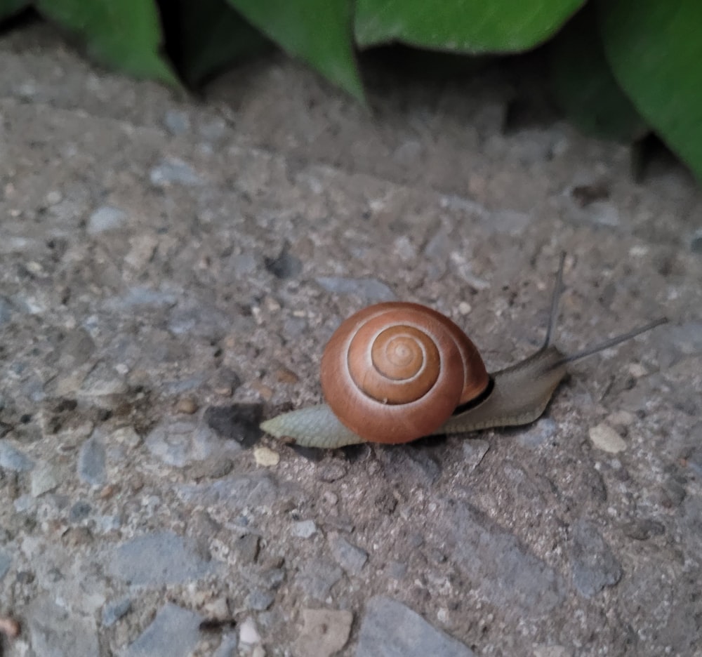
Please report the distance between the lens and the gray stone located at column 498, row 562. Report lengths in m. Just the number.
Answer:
0.121
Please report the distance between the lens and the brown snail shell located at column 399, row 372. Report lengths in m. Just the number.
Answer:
0.125
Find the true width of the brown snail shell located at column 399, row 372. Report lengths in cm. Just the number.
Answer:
2.1
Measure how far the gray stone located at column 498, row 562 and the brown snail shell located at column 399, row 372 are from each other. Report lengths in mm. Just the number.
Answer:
27
